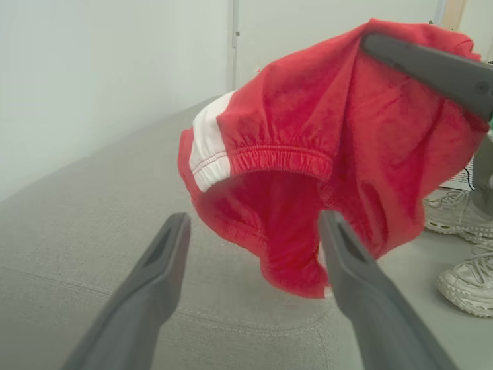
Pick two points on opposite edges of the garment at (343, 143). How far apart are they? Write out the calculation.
Physical size ~ 13.6 cm
Opposite edges: (288, 56), (406, 241)
Size in pixels = sqrt((406 - 288)**2 + (241 - 56)**2) = 219 px
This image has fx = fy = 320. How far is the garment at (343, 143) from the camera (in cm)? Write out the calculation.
Distance from the camera = focal length * physical size / size in pixels = 320 * 13.6 / 219 = 19.9 cm
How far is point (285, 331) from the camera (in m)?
0.325
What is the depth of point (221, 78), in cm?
163.3
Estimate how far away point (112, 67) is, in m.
0.856
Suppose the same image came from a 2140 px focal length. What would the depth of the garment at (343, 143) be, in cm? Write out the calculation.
Distance from the camera = focal length * physical size / size in pixels = 2140 * 13.6 / 219 = 132.9 cm
